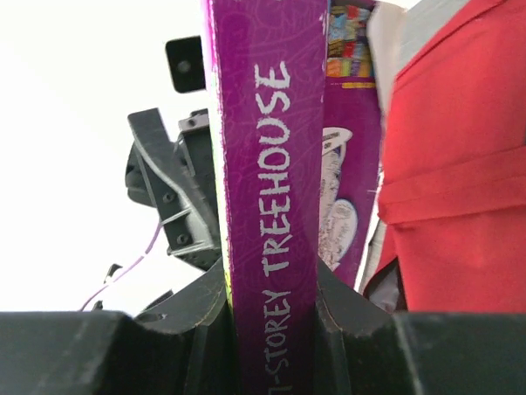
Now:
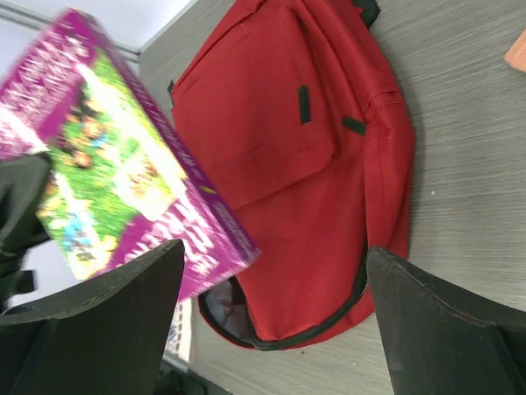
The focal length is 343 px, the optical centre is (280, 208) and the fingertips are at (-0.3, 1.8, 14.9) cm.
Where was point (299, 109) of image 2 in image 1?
out of view
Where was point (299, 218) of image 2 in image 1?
[494, 251]
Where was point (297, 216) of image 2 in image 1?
[492, 247]
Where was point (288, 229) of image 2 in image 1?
[475, 258]
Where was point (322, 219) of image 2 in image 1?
[521, 261]
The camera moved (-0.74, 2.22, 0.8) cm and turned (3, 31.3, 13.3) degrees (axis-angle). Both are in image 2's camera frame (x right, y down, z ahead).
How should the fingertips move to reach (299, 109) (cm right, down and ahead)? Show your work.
In image 1: out of view, so can't triangulate
Depth ≈ 35.6 cm
Right of the camera = (x - centre x) * depth / focal length = (299 - 280) * 35.6 / 343 = 2.0 cm
Down from the camera = (y - centre y) * depth / focal length = (109 - 208) * 35.6 / 343 = -10.3 cm
From the fingertips = (right, down, depth) - fingertips = (2.0, -10.3, 35.6) - (-0.3, 1.8, 14.9) = (2.3, -12.1, 20.7) cm
If I closed now, would that point be between the fingertips? no
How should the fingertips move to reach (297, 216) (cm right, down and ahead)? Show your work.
In image 1: (492, 247)
Lens distortion: small
With the camera's turn undone = (492, 247) rotated by (-3, -31.3, -13.3) degrees = (289, 236)
Disparity in y = 236 - 216 = 20 px
Pixels from centre = 236 - 208 = 28 px
Depth = (focal length * move down - pixels from centre * move ahead) / disparity = (343 * 2.22 - 28 * 0.8) / 20 = (761.46 - 22.4) / 20 = 739.06 / 20 = 37.0 cm
Right of the camera = (x - centre x) * depth / focal length = (297 - 280) * 37.0 / 343 = 1.8 cm
Down from the camera = (y - centre y) * depth / focal length = (216 - 208) * 37.0 / 343 = 0.9 cm
From the fingertips = (right, down, depth) - fingertips = (1.8, 0.9, 37.0) - (-0.3, 1.8, 14.9) = (2.1, -0.9, 22.1) cm
If I closed now, would that point be between the fingertips? no
